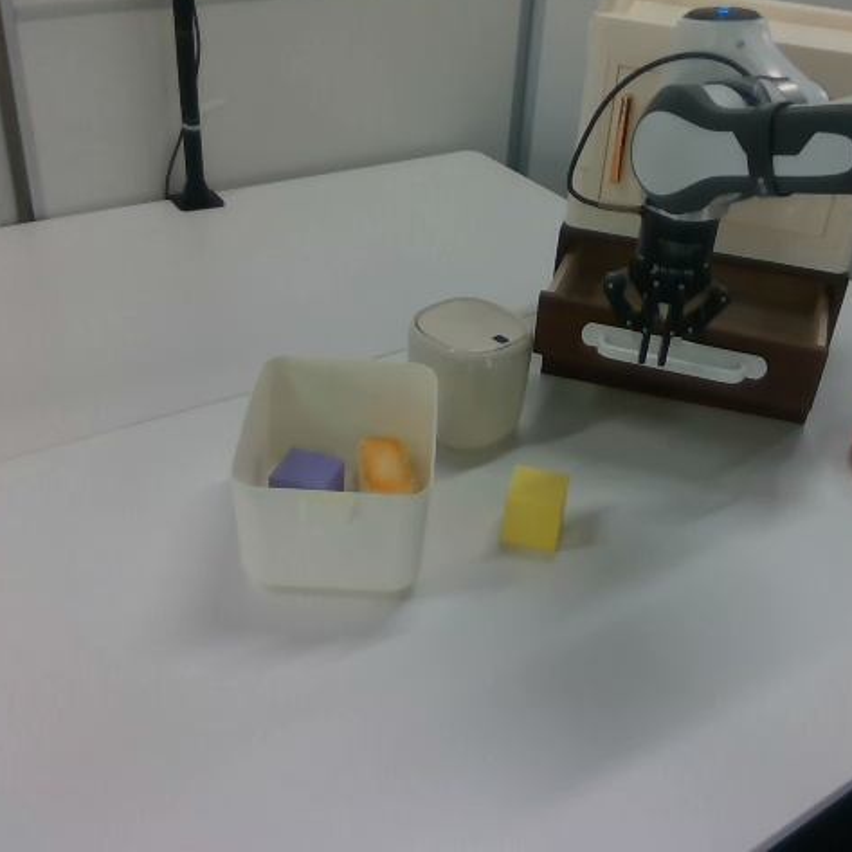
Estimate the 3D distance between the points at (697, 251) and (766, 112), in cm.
26.1
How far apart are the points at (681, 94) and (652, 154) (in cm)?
5.0
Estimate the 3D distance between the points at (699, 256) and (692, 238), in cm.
2.3
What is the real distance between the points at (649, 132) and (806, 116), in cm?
14.2
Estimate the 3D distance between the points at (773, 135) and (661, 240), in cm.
26.0
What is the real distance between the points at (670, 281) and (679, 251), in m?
0.05
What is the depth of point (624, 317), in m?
1.12
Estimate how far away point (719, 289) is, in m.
1.10
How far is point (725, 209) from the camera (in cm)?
102.5
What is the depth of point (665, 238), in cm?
104.0
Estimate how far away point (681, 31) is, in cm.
94.3
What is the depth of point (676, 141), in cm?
85.1
